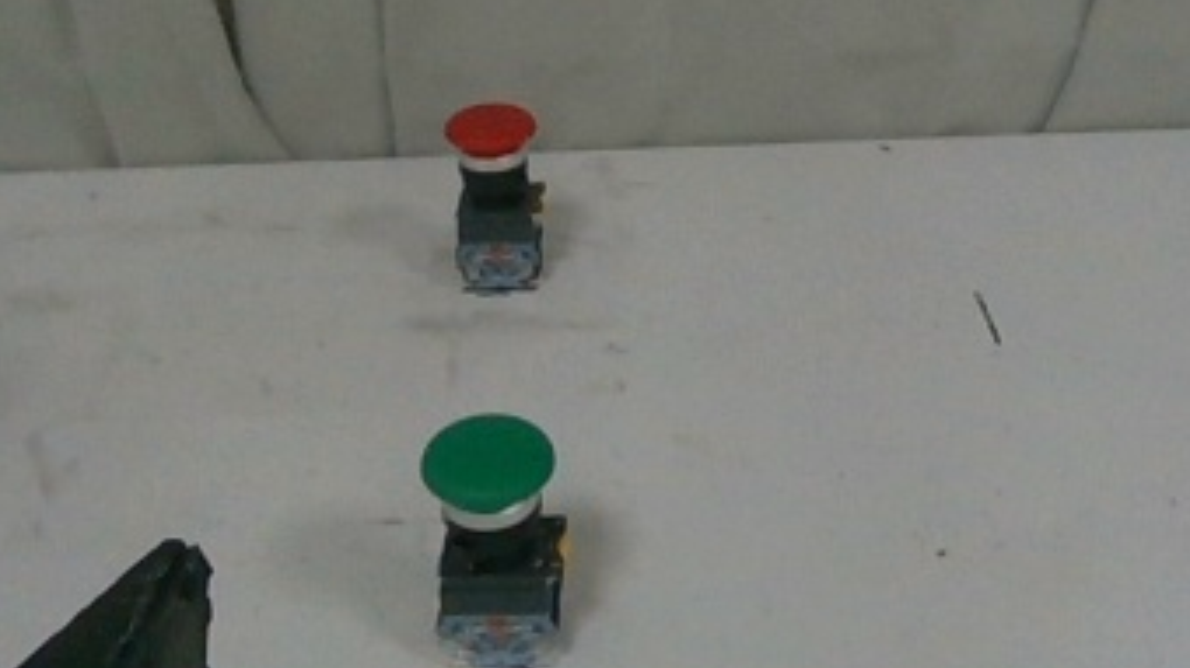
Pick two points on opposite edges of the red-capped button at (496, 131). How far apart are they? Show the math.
True size ≈ 3.6 cm
Edges: (446, 131), (533, 131)
Size in pixels = 533 - 446 = 87 px
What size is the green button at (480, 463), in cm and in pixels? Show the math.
True size ≈ 3.6 cm
Edges: (421, 463), (551, 463)
Size in pixels = 551 - 421 = 130 px
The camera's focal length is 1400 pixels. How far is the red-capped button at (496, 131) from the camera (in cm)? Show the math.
Distance from the camera = focal length * true size / size in pixels = 1400 * 3.6 / 87 = 57.9 cm
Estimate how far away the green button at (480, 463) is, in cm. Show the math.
Distance from the camera = focal length * true size / size in pixels = 1400 * 3.6 / 130 = 38.8 cm
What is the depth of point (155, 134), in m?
0.692
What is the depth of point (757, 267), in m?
0.615
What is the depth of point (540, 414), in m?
0.531
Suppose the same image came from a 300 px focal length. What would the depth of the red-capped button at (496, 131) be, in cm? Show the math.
Distance from the camera = focal length * true size / size in pixels = 300 * 3.6 / 87 = 12.4 cm
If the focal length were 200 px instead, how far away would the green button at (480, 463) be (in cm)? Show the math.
Distance from the camera = focal length * true size / size in pixels = 200 * 3.6 / 130 = 5.5 cm
